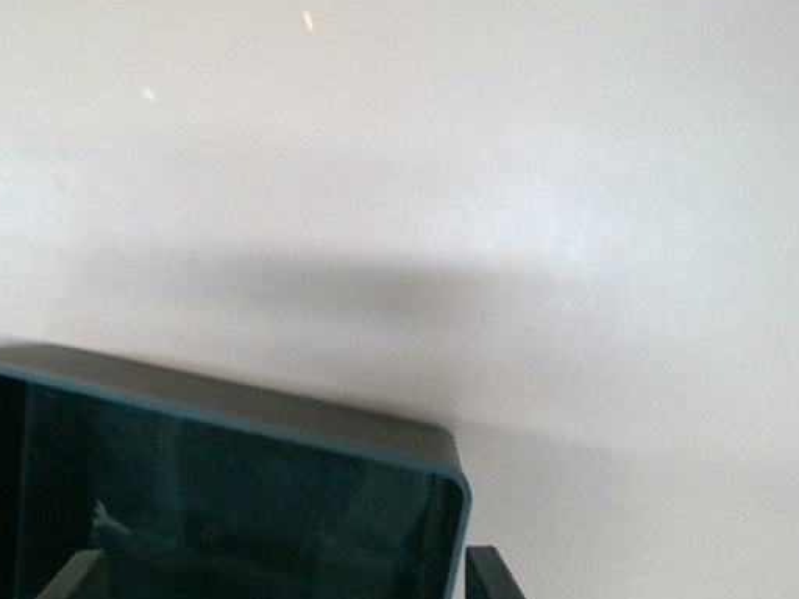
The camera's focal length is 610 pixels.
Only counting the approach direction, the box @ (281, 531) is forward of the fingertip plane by 0.23 m.
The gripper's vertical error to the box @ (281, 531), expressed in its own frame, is 0.10 m down.
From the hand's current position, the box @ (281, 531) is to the left.
